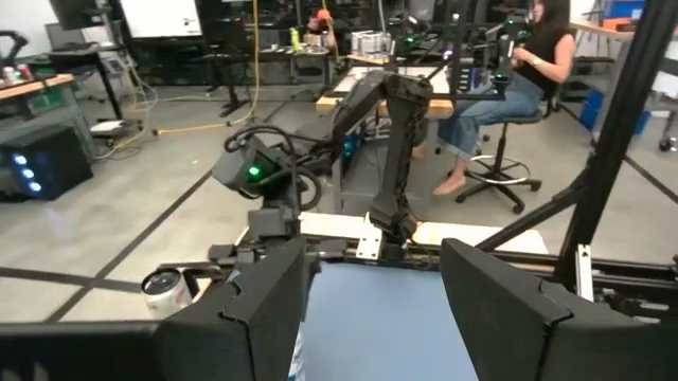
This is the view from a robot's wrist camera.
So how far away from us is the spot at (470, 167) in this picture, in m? 2.75
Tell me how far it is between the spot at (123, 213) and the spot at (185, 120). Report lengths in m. 1.79
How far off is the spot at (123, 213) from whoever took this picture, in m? 2.36
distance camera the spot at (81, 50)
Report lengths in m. 2.79
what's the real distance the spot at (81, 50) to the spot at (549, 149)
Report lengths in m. 4.10
